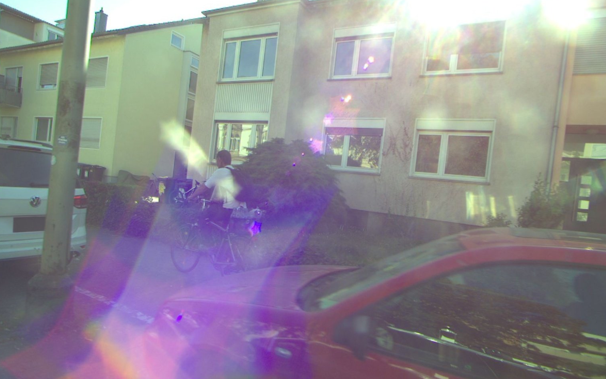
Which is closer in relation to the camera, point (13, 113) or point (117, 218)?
point (117, 218)

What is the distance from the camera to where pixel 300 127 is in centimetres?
1475

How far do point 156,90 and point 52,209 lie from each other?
20.1 m

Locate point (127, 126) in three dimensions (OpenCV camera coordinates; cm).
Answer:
(-928, -319, 2016)

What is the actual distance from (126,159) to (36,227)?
57.2ft

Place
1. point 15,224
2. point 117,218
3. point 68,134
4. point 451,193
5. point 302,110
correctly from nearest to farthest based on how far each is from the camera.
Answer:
point 68,134, point 15,224, point 117,218, point 451,193, point 302,110

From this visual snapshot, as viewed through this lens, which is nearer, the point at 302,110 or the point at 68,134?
the point at 68,134

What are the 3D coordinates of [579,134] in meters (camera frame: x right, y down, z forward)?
(8.16, -1.58, 12.42)

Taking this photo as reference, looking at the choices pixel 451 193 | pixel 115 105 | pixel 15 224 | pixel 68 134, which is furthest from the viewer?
pixel 115 105

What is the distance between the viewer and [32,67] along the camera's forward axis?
23.5 metres

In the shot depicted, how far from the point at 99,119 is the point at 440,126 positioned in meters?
16.9

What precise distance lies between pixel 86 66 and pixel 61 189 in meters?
1.09

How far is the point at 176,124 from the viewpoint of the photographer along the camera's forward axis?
2317 centimetres

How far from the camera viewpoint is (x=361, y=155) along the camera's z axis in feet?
63.2

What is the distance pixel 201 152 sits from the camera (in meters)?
15.6

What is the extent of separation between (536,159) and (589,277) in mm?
11298

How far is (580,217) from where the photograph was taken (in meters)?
12.3

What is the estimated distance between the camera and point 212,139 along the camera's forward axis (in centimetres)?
1541

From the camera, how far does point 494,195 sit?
38.8 feet

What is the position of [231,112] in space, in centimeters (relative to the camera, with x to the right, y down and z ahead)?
(-279, -284, 1504)

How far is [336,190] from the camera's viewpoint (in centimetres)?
1295

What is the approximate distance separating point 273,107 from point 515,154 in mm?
7709
